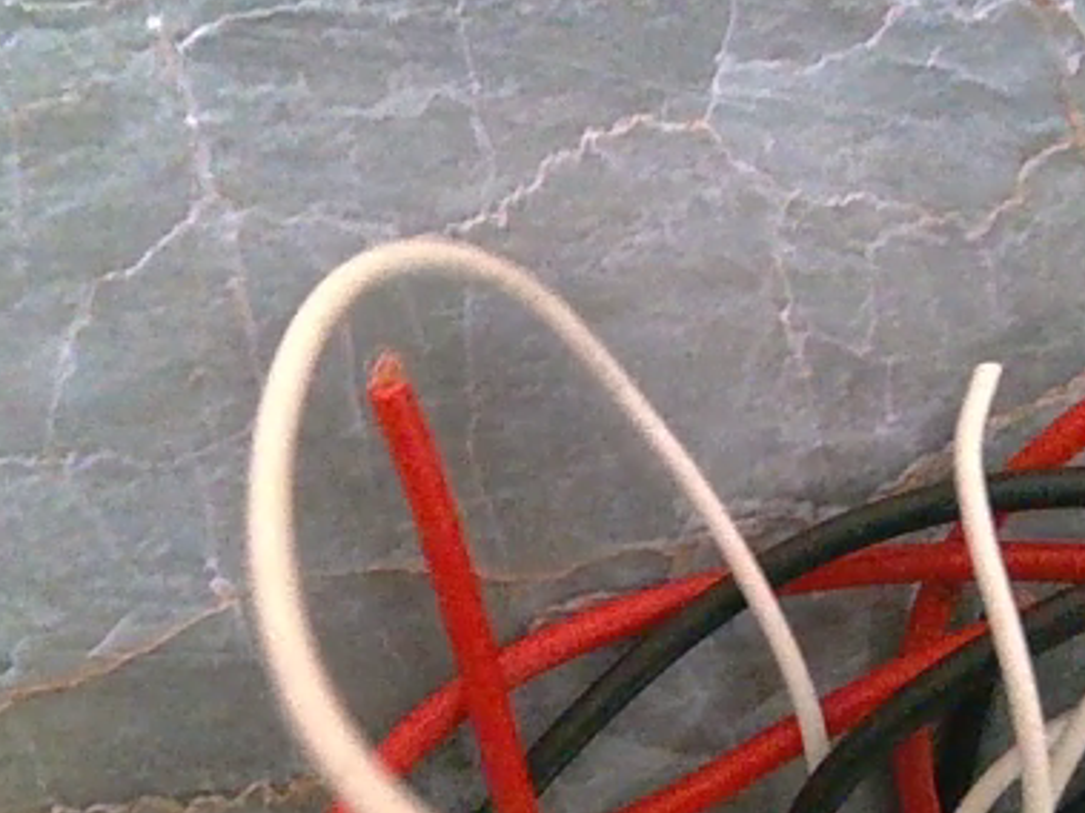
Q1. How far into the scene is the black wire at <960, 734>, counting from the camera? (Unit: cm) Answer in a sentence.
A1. The camera sees the black wire at <960, 734> at a depth of 9.7 cm.

